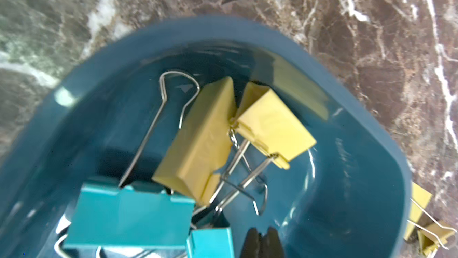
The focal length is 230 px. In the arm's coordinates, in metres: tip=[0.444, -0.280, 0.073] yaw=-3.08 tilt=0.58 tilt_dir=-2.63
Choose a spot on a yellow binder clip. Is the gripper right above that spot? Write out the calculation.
Yellow binder clip: pixel (199, 149)
Spot straight below the gripper: (220, 184)
Gap right in the picture: about -0.017 m
Gap up in the picture: about 0.032 m
Picture right, in the arm's axes = (cos(yaw), sin(yaw)) = (cos(-3.08), sin(-3.08)) = (-0.998, -0.062)
Picture up, in the arm's axes = (-sin(yaw), cos(yaw)) = (0.062, -0.998)
Move = gap right * picture right + gap up * picture up = -0.017 * (-0.998, -0.062) + 0.032 * (0.062, -0.998) = (0.019, -0.031) m
Target = tip + move = (0.444, -0.280) + (0.019, -0.031) = (0.463, -0.311) m
Distance to move = sqrt(0.019^2 + (-0.031)^2) = 0.036 m
Lined up (within 0.02 m)? 0.036 >= 0.02, so no
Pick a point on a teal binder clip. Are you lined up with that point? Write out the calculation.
Teal binder clip: pixel (134, 216)
Spot straight below the gripper: (220, 184)
Gap right in the picture: about -0.045 m
Gap up in the picture: about 0.005 m, after correcting for the viewing angle (in raw pixels, the point is below the landing spot)
Picture right, in the arm's axes = (cos(yaw), sin(yaw)) = (cos(-3.08), sin(-3.08)) = (-0.998, -0.062)
Picture up, in the arm's axes = (-sin(yaw), cos(yaw)) = (0.062, -0.998)
Move = gap right * picture right + gap up * picture up = -0.045 * (-0.998, -0.062) + 0.005 * (0.062, -0.998) = (0.045, -0.002) m
Target = tip + move = (0.444, -0.280) + (0.045, -0.002) = (0.489, -0.282) m
Distance to move = sqrt(0.045^2 + (-0.002)^2) = 0.045 m
Lined up (within 0.02 m)? 0.045 >= 0.02, so no
